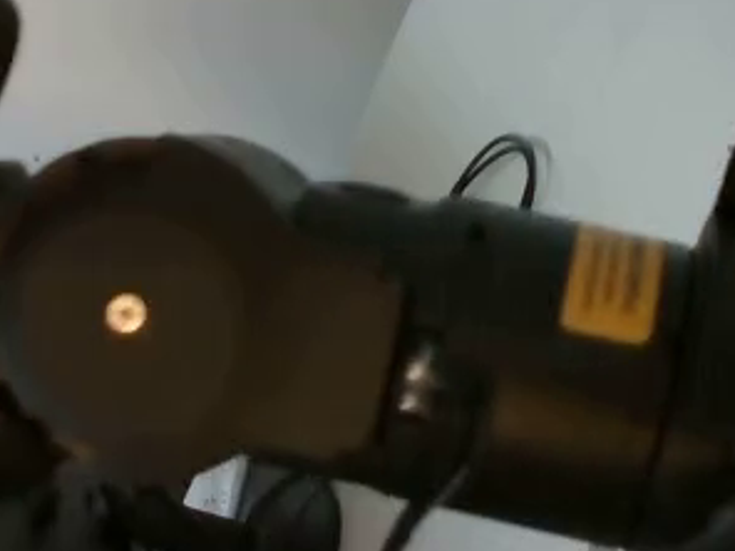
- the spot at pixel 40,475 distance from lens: 26.8 centimeters
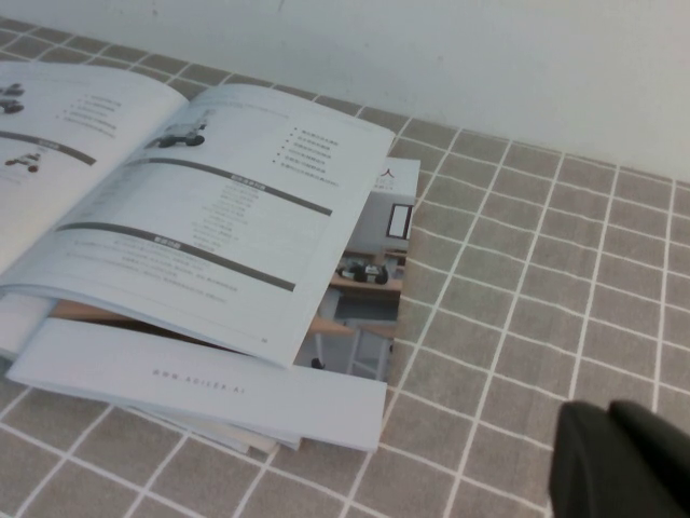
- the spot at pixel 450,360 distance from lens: 42.8 centimeters
